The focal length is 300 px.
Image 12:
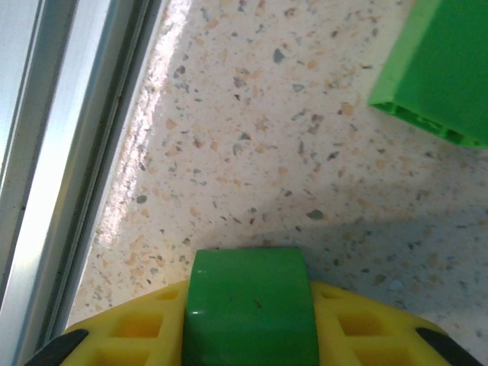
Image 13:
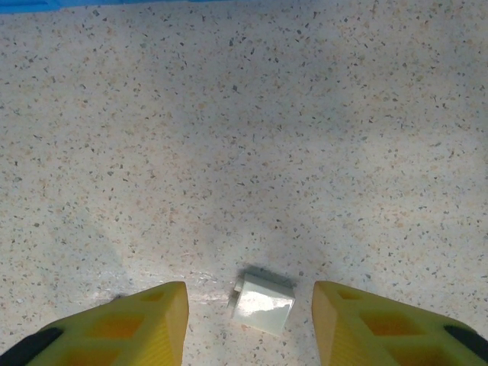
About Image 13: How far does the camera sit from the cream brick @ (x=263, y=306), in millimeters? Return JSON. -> {"estimate_mm": 211}
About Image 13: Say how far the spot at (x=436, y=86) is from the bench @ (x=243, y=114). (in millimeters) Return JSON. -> {"estimate_mm": 137}
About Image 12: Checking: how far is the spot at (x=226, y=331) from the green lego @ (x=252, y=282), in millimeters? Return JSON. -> {"estimate_mm": 13}
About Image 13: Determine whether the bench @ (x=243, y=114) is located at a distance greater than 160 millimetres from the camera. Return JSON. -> {"estimate": true}
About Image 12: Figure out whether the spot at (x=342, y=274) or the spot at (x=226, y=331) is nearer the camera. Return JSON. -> {"estimate": "spot at (x=226, y=331)"}
